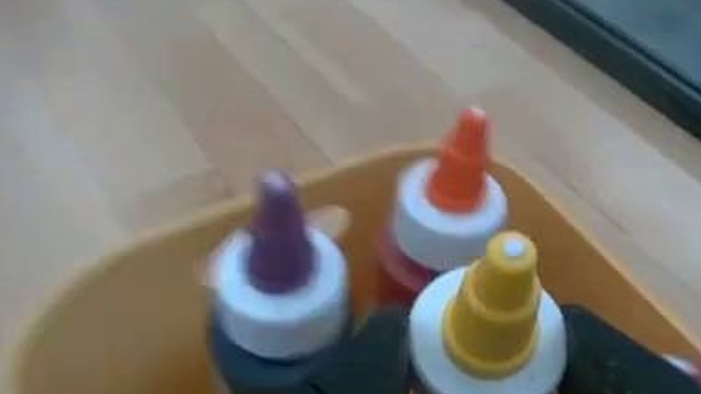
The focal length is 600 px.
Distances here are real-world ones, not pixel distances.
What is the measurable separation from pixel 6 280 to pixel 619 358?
0.232 meters

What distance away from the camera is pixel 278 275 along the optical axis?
0.407 feet

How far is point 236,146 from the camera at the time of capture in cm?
29.8

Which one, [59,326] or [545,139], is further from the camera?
[545,139]

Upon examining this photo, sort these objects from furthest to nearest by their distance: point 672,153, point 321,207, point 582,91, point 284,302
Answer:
1. point 582,91
2. point 672,153
3. point 321,207
4. point 284,302

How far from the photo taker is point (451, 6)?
410mm

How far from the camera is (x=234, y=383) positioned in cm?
13.6

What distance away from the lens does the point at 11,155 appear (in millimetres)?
284

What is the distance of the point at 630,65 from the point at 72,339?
0.338m

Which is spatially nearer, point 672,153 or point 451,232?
point 451,232

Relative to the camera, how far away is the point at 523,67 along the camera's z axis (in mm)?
366

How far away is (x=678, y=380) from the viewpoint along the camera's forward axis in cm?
6.7

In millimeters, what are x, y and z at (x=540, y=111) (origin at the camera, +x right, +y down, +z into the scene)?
(109, -49, 337)

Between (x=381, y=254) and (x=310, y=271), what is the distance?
0.112 ft

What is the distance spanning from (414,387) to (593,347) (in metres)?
0.029

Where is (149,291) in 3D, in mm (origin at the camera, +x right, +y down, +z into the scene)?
(-52, 25, 163)

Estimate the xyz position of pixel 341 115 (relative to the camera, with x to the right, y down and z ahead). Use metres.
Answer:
(-0.004, -0.043, 0.321)

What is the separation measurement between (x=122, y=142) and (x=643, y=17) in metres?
1.780

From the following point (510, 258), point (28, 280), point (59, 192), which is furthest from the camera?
point (59, 192)

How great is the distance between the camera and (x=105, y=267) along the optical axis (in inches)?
5.94

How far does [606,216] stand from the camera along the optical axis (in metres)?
0.280

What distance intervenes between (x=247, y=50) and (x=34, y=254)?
163 mm
